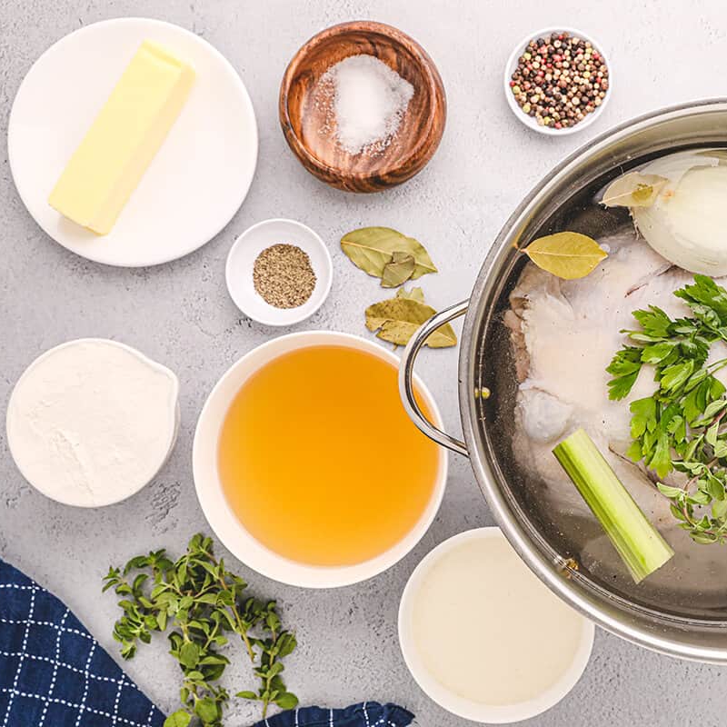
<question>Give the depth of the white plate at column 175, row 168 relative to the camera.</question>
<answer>about 34.1 inches</answer>
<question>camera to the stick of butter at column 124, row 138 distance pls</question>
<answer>about 33.2 inches</answer>
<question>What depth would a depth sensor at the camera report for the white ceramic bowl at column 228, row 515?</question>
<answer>about 32.6 inches</answer>
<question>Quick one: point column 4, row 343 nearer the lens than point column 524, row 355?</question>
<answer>nope</answer>
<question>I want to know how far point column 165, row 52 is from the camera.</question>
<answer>about 33.4 inches</answer>
